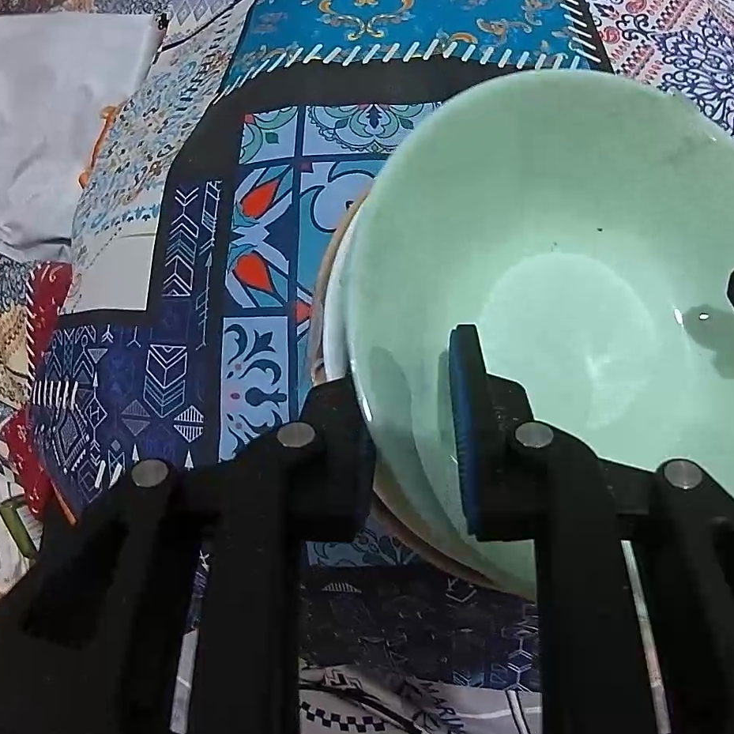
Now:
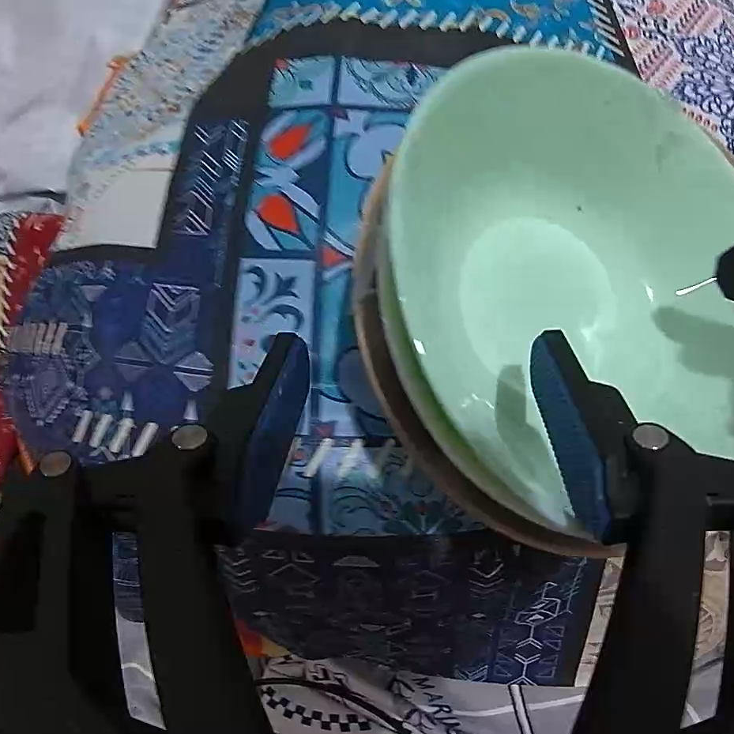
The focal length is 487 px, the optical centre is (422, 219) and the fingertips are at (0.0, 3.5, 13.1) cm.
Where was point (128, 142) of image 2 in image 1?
[117, 205]
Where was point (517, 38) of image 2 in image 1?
[485, 59]
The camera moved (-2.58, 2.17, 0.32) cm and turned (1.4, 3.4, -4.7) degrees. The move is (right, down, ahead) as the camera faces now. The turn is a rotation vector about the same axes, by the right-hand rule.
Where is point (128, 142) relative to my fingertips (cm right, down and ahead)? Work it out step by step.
Match in image 1: (117, 205)
Lens distortion: too large to triangulate
Depth by eye: about 20.4 cm
Right of the camera: about -14.4 cm
Down from the camera: about -3.8 cm
Offset = (right, down, depth) - fingertips = (-14.4, -3.8, 20.4) - (0.0, 3.5, 13.1) = (-14.4, -7.3, 7.3) cm
Would closing now pinch that exact spot? no
